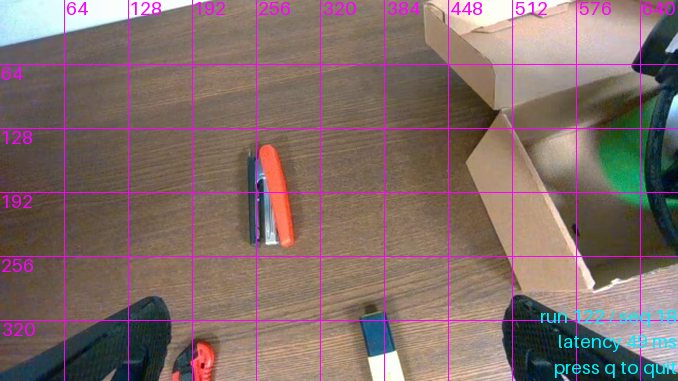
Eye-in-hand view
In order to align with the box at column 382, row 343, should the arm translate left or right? right
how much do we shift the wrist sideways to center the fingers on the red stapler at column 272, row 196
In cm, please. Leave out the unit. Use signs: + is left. +7
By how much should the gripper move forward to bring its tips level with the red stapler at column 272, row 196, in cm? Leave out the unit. 23
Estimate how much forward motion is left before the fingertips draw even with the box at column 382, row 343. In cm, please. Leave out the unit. 14
